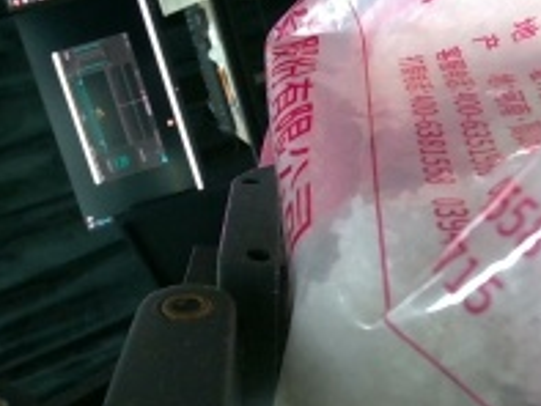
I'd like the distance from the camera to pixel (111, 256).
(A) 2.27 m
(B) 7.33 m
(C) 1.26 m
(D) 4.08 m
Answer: (A) 2.27 m
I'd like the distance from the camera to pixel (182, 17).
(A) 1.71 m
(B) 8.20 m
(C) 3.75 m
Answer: (A) 1.71 m
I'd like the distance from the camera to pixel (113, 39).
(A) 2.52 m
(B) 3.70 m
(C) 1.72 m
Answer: (C) 1.72 m
